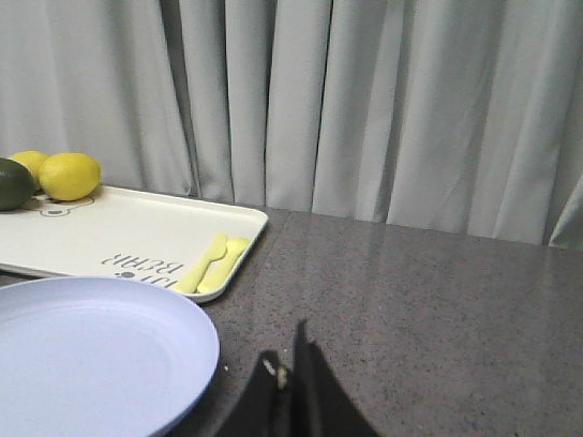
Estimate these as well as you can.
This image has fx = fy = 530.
<question>For the pale lavender-blue plate seen at (54, 375), what's the left/right correction for the gripper? In centimetres, please. Write numbers in words.</question>
<answer>Left by seventeen centimetres</answer>
<question>What distance separates the pale lavender-blue plate seen at (54, 375) from the camera? In centimetres, please. Write numbers in words.</question>
<answer>Forty centimetres</answer>
